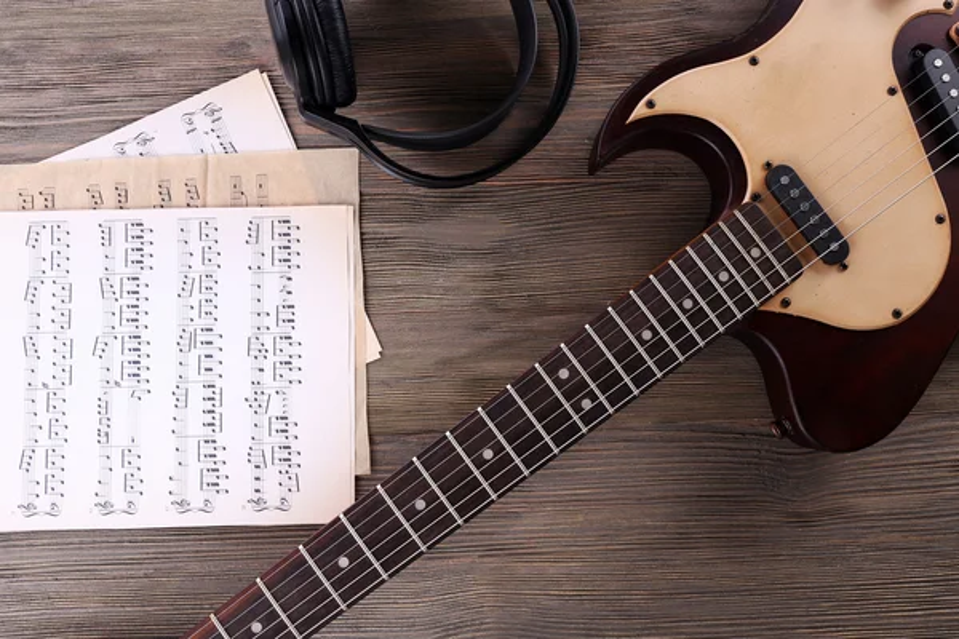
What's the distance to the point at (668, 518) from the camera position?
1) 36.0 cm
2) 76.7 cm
2
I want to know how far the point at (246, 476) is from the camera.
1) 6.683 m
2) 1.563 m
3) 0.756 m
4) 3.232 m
3
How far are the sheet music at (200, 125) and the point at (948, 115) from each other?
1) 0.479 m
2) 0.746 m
1
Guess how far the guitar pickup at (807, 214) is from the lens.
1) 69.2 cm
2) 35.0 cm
1
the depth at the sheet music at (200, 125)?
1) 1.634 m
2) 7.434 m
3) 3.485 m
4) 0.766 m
4
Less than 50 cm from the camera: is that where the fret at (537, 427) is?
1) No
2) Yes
1
